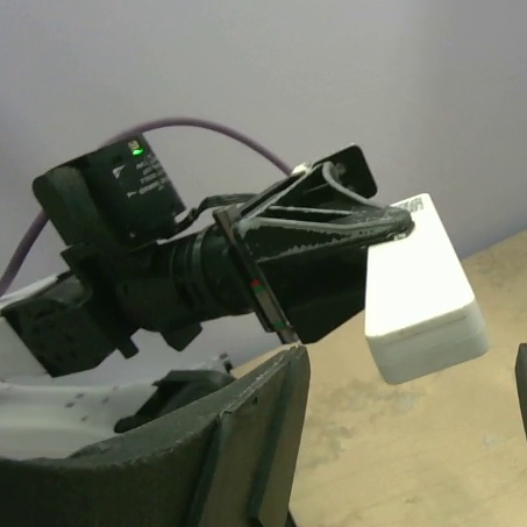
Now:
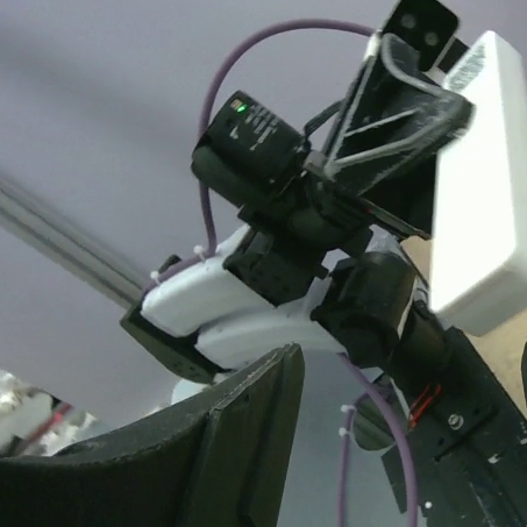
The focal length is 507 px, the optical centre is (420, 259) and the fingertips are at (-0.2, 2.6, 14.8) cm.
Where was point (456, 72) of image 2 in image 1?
[395, 205]
